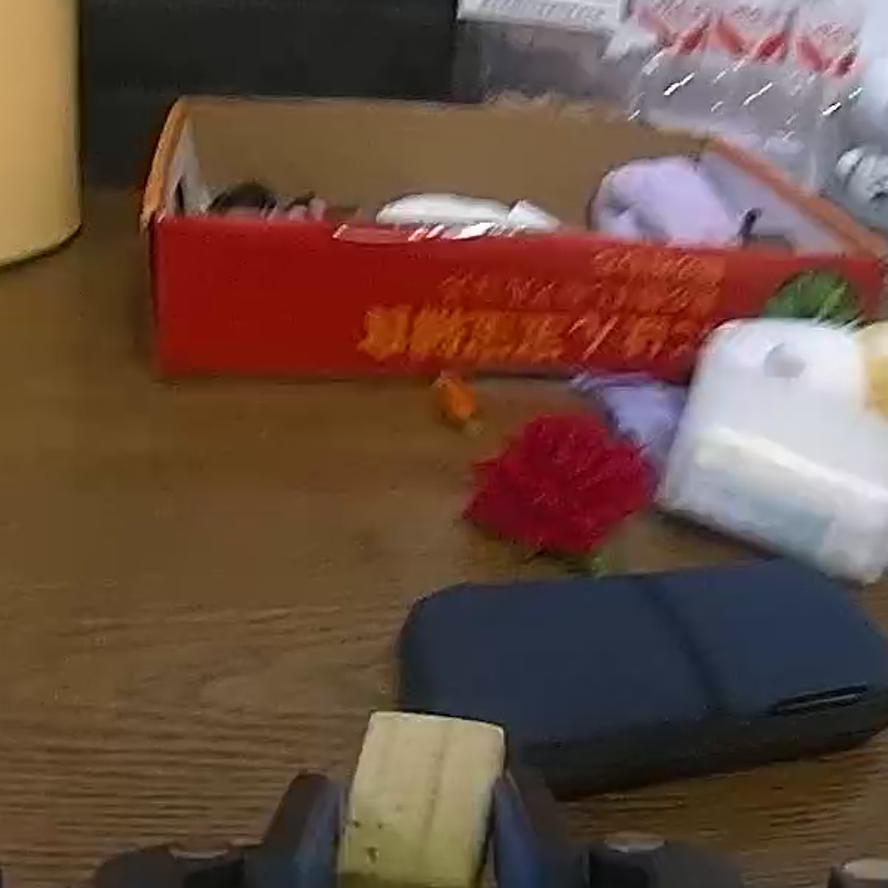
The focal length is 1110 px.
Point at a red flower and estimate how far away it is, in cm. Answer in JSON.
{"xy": [551, 484], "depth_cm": 35.8}
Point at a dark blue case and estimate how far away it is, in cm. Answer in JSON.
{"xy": [642, 668], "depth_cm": 28.0}
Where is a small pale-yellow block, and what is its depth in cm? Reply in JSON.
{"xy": [423, 796], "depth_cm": 14.1}
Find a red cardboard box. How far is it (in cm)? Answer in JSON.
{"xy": [499, 278], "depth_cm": 43.8}
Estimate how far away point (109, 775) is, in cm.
27.0
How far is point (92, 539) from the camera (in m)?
0.35
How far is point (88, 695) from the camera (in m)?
0.29
